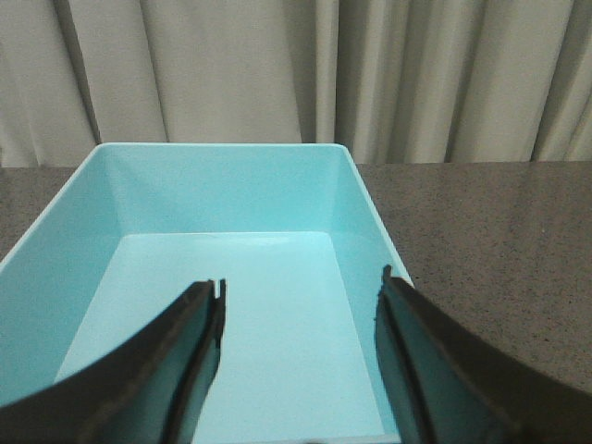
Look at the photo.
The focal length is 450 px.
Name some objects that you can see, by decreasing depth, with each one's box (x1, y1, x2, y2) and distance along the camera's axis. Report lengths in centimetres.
1. gray curtain: [0, 0, 592, 166]; 64.7 cm
2. light blue plastic bin: [0, 143, 409, 444]; 46.8 cm

